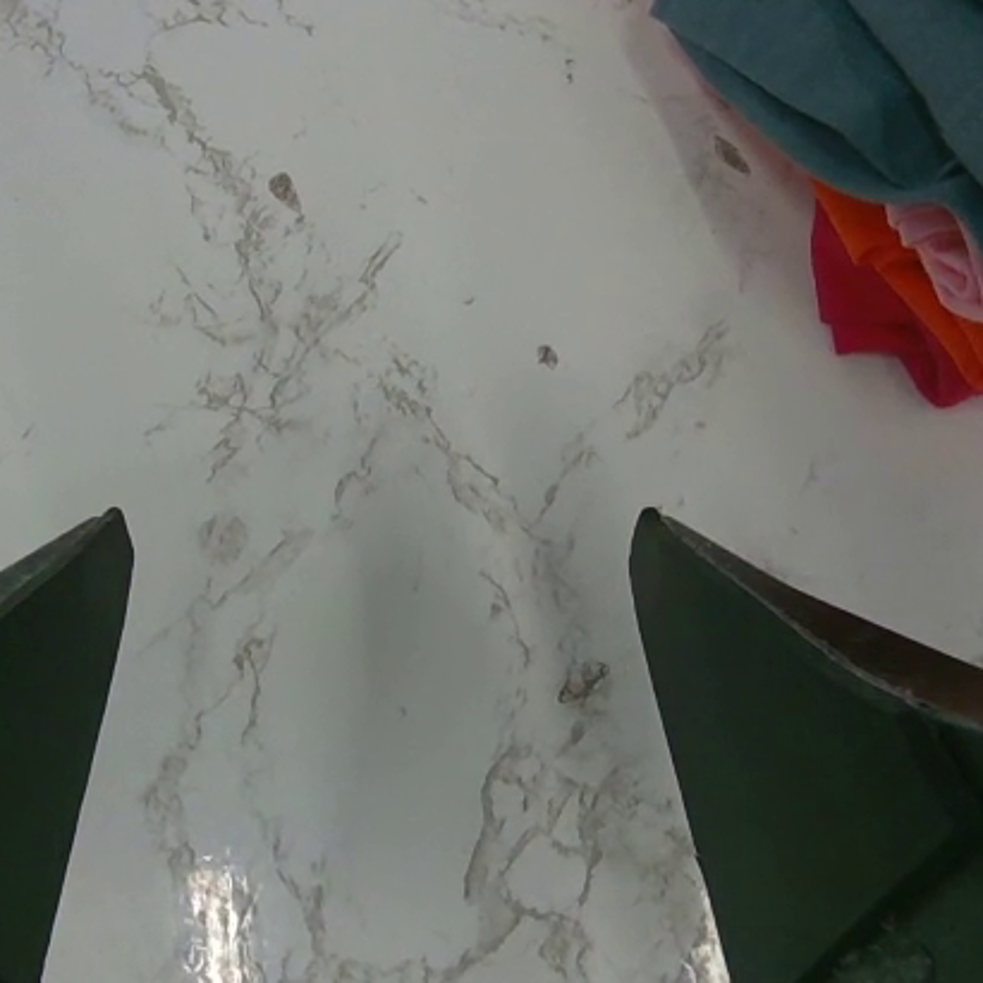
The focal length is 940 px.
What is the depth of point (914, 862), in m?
0.071
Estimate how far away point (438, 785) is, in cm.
21.1
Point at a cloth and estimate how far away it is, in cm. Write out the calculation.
Location: (869, 319)
Edges: (836, 350), (897, 297)
Size in pixels = sqrt((897 - 836)^2 + (350 - 297)^2) = 81 px
Physical size: about 1.9 cm
Distance = focal length * physical size / size in pixels = 940 * 1.9 / 81 = 22.0 cm
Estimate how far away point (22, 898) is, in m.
0.107
